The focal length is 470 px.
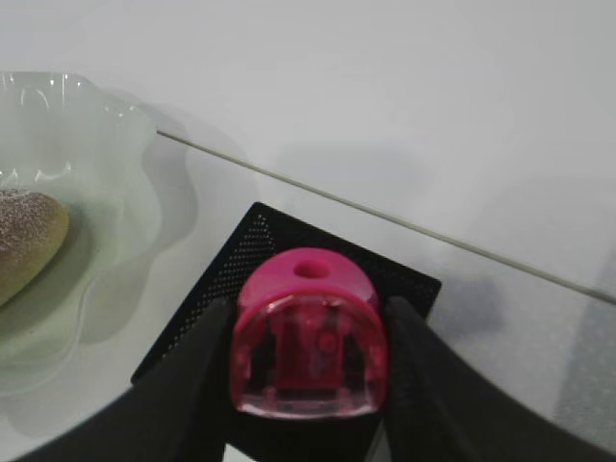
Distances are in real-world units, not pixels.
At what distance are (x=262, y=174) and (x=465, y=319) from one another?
0.503 feet

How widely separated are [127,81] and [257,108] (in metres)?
0.114

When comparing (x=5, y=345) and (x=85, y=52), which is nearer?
(x=5, y=345)

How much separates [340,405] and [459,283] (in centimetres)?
17.6

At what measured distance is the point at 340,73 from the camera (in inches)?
13.94

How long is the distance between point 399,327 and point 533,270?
0.623 feet

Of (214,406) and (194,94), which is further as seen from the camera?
(194,94)

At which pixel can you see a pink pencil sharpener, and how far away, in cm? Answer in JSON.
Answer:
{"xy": [308, 333], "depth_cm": 9.7}

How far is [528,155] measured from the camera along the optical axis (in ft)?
0.976

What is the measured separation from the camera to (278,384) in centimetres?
9.8

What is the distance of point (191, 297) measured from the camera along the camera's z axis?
155mm

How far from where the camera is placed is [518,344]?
23.9 centimetres

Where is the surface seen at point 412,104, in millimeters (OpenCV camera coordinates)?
(71, -75, 330)

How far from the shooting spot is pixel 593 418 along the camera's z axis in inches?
8.61

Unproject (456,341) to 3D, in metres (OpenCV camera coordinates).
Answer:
(0.075, 0.066, 0.244)

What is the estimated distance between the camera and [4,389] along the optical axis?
0.202 meters

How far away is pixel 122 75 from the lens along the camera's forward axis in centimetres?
38.0
